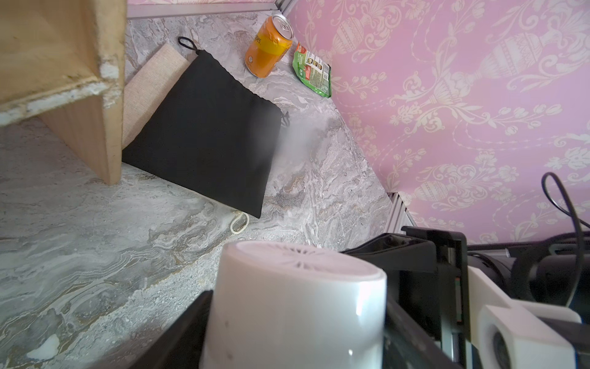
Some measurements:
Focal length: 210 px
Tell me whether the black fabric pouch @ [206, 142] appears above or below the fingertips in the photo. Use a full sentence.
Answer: In the photo, the black fabric pouch @ [206, 142] is above the fingertips.
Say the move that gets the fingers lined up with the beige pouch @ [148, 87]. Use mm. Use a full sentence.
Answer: The sideways and vertical offset from the gripper's axis to the beige pouch @ [148, 87] is 229 mm left and 64 mm up.
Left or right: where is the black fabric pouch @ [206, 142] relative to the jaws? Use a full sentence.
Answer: Measured against the claw, the black fabric pouch @ [206, 142] lies left.
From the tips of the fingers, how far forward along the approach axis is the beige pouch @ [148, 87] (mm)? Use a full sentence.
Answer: In the gripper's forward direction, the gap from the tips to the beige pouch @ [148, 87] measures 294 mm.
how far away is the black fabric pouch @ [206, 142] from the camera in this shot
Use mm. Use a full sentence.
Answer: The black fabric pouch @ [206, 142] appears at a camera distance of 350 mm.
